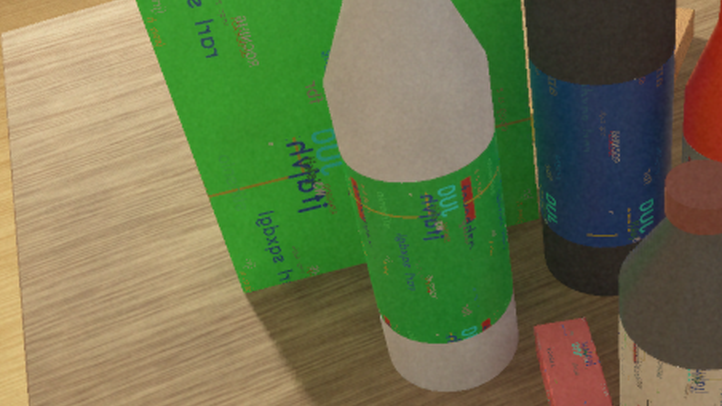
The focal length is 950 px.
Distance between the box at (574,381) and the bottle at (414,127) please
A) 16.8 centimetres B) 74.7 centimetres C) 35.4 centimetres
A
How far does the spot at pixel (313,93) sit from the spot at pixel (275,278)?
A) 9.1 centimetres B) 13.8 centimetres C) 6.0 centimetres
B
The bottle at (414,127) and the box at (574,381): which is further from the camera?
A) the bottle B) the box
B
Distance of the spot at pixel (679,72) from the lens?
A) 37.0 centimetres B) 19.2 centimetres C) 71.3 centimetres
C
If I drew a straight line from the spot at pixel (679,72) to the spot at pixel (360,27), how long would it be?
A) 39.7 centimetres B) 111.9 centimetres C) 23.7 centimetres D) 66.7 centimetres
A
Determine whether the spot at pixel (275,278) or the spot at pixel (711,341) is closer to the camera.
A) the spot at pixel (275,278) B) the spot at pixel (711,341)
B
